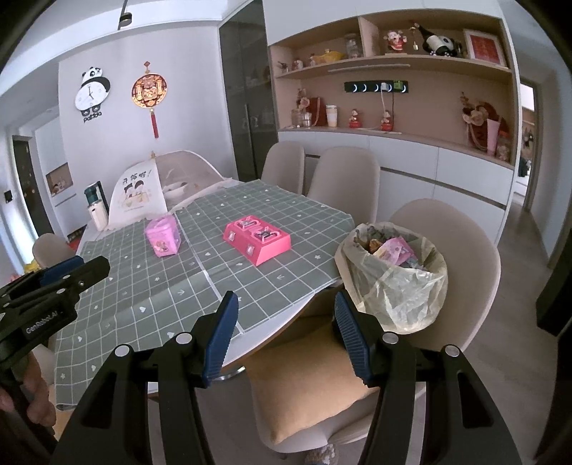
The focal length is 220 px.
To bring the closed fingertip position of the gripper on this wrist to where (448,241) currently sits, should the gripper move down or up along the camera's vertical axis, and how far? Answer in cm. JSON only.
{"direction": "up", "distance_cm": 3.5}

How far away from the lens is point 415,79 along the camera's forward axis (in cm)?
89.6

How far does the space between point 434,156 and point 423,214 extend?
0.650 m

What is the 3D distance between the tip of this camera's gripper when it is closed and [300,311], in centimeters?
27.3

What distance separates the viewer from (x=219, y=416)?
2.275 ft

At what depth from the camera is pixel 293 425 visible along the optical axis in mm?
364

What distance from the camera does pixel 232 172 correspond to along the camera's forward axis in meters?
2.447

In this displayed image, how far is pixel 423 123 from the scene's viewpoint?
3.335 ft

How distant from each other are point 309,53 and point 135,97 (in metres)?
1.618

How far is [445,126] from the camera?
3.000 feet

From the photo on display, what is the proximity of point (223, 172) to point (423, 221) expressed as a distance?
2312 millimetres

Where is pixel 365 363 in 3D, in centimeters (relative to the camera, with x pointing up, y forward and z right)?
(-4.5, 6.8, 2.9)

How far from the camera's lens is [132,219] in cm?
79.3

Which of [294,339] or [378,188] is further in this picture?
[378,188]

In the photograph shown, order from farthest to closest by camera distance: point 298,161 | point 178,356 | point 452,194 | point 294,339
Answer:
point 298,161 → point 452,194 → point 294,339 → point 178,356

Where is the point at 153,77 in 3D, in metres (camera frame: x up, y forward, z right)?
(1.570, 1.400, -1.277)

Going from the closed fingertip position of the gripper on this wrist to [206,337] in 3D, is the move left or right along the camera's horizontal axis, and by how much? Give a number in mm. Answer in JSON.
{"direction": "left", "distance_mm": 34}

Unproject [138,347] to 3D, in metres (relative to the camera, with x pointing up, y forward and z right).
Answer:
(-0.193, 0.299, -0.268)

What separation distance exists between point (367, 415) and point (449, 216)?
0.520 meters

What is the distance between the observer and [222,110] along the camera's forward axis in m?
2.049

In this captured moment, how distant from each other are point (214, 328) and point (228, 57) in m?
2.519

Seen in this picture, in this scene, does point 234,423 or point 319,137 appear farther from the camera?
point 319,137

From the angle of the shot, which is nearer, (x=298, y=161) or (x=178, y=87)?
(x=298, y=161)

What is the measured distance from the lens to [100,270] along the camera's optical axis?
131 mm

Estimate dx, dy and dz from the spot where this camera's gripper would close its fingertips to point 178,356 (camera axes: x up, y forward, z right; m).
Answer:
(-0.005, -0.064, -0.040)

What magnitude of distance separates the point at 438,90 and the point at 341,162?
79.2cm

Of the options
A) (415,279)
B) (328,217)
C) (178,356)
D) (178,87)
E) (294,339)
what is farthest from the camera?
(178,87)
